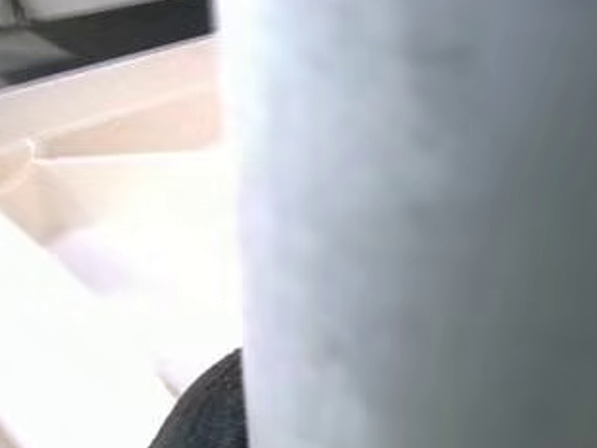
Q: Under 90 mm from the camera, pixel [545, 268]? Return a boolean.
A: true
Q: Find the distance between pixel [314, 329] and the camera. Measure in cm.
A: 6 cm
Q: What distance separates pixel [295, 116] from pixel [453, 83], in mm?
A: 11 mm
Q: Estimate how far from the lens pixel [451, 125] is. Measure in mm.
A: 46 mm
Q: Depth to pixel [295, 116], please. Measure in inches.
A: 2 in
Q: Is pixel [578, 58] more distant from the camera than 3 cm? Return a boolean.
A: true
